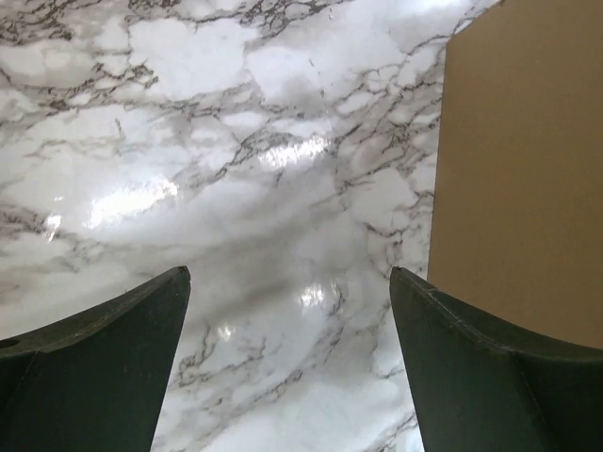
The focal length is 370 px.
- Looking at the image, how far left or right of the fingertips is the cardboard @ (503, 82)?
- Right 4.1 inches
